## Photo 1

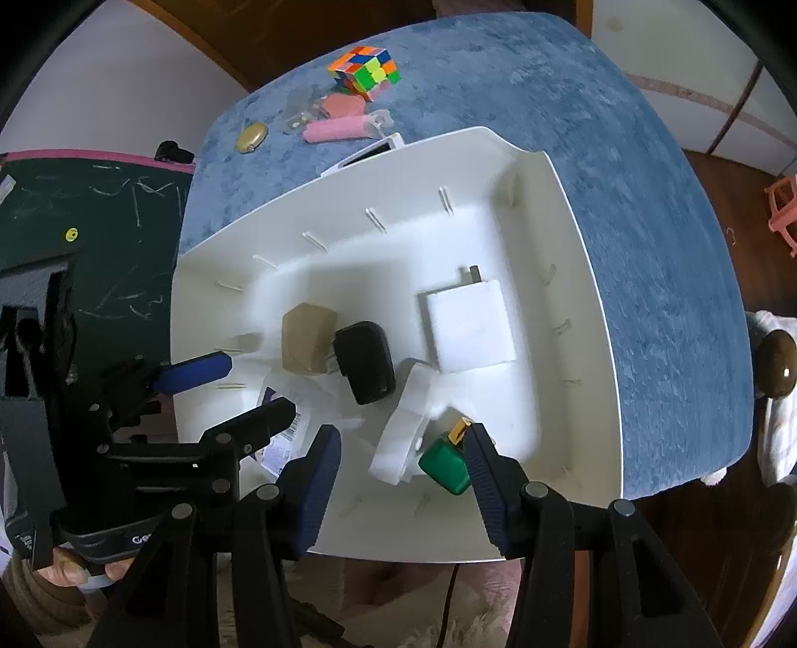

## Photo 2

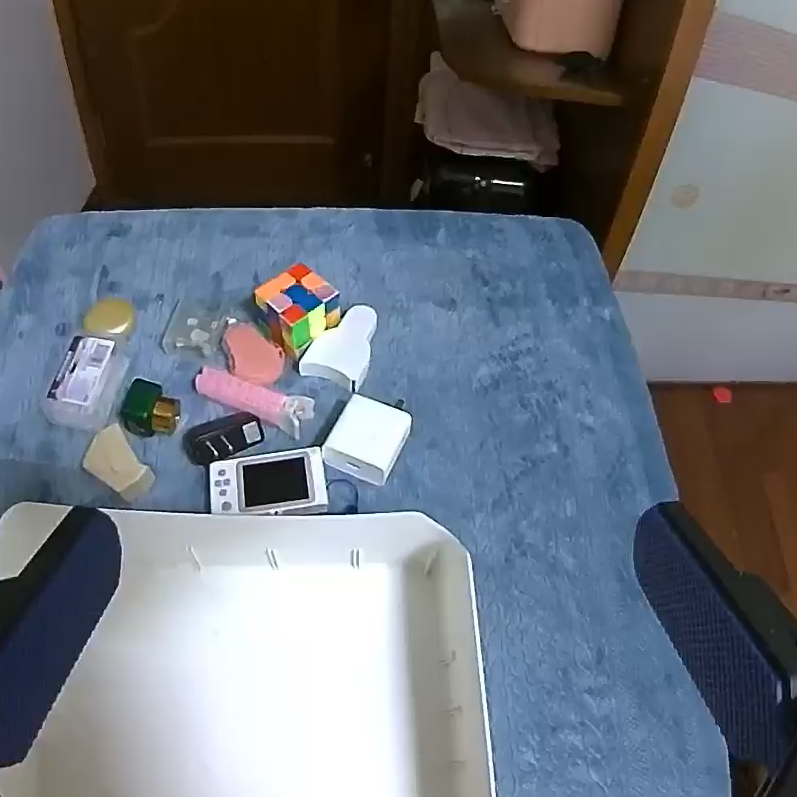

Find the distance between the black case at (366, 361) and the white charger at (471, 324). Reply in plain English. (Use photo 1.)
About 80 millimeters.
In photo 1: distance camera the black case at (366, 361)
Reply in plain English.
It's roughly 222 millimeters from the lens.
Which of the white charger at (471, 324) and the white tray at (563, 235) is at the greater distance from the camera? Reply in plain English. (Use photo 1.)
That's the white charger.
